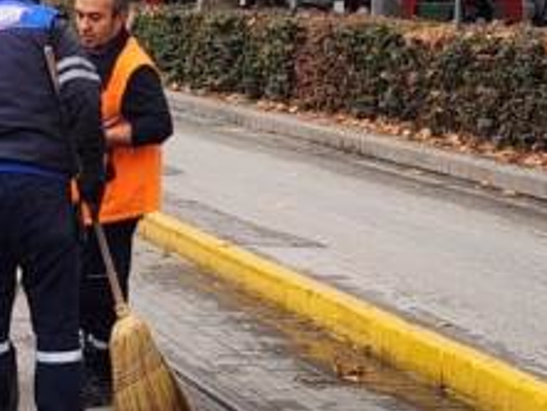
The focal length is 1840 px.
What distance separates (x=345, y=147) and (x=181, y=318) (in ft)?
29.9

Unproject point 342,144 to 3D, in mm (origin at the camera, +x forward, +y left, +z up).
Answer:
(18546, -685, 606)

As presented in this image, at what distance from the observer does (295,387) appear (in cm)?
798

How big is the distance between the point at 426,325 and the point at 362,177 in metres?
7.09

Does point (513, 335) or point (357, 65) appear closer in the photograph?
point (513, 335)

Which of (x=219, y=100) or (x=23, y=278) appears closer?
(x=23, y=278)

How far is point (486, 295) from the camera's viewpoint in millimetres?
10279

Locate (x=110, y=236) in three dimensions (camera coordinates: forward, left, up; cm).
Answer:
(702, 62, -12)

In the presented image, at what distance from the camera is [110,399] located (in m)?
7.21

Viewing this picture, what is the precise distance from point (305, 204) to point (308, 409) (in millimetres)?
6613

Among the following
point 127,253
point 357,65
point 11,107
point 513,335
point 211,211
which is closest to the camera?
point 11,107

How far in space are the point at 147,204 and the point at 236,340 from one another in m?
2.07

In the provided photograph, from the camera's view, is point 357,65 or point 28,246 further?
point 357,65

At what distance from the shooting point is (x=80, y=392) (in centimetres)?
627

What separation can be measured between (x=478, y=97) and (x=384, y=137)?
144 cm

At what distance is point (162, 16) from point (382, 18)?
622cm

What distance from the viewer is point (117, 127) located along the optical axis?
6803 mm

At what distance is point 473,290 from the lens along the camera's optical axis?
10.4 m

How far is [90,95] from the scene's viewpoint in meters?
6.03

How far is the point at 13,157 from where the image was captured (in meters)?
5.89

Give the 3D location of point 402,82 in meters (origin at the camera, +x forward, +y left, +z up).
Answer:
(18.63, -1.28, 1.23)

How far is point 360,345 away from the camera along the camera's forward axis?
29.3 ft

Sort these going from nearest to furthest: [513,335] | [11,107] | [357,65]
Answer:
1. [11,107]
2. [513,335]
3. [357,65]
